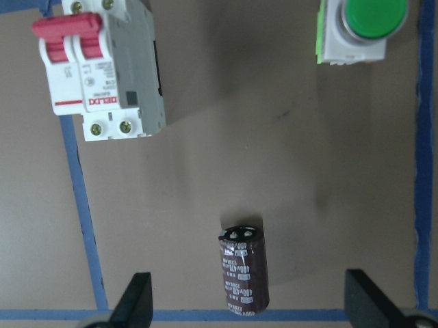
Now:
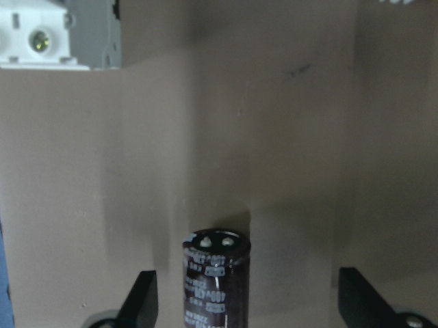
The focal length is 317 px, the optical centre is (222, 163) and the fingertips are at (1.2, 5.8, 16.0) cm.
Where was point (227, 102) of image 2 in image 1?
[238, 140]
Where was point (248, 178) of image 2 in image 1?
[257, 189]
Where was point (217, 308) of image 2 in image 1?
[245, 276]
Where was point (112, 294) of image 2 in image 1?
[173, 277]
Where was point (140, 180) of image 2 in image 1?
[185, 198]
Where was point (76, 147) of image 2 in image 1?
[141, 180]
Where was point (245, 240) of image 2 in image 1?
[259, 231]
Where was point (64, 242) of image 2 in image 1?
[137, 245]
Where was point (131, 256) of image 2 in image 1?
[184, 250]
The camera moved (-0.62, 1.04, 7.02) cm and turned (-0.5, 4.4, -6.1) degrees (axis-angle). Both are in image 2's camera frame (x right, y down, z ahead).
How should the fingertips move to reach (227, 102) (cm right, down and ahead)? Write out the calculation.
In image 1: (238, 140)
Lens distortion: small
Without the rotation = (238, 140) rotated by (0.5, -4.4, 6.1) degrees = (216, 138)
Disparity in y = 138 - 102 = 36 px
Pixels from centre = 138 - 163 = -25 px
Depth = (focal length * move down - pixels from centre * move ahead) / disparity = (317 * 1.04 - (-25) * 7.02) / 36 = (329.68 - (-175.5)) / 36 = 505.18 / 36 = 14.0 cm
Right of the camera = (x - centre x) * depth / focal length = (227 - 222) * 14.0 / 317 = 0.2 cm
Down from the camera = (y - centre y) * depth / focal length = (102 - 163) * 14.0 / 317 = -2.7 cm
From the fingertips = (right, down, depth) - fingertips = (0.2, -2.7, 14.0) - (1.2, 5.8, 16.0) = (-1.0, -8.5, -2.0) cm
Between the fingers? no
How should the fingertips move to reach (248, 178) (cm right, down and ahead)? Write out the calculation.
In image 1: (257, 189)
Lens distortion: small
Without the rotation = (257, 189) rotated by (0.5, -4.4, 6.1) degrees = (230, 188)
Disparity in x = 230 - 248 = -18 px
Pixels from centre = 230 - 222 = 8 px
Depth = (focal length * move right - pixels from centre * move ahead) / disparity = (317 * (-0.62) - 8 * 7.02) / (-18) = (-196.54 - 56.16) / (-18) = -252.7 / (-18) = 14.0 cm
Right of the camera = (x - centre x) * depth / focal length = (248 - 222) * 14.0 / 317 = 1.1 cm
Down from the camera = (y - centre y) * depth / focal length = (178 - 163) * 14.0 / 317 = 0.7 cm
From the fingertips = (right, down, depth) - fingertips = (1.1, 0.7, 14.0) - (1.2, 5.8, 16.0) = (-0.1, -5.1, -2.0) cm
Between the fingers? no
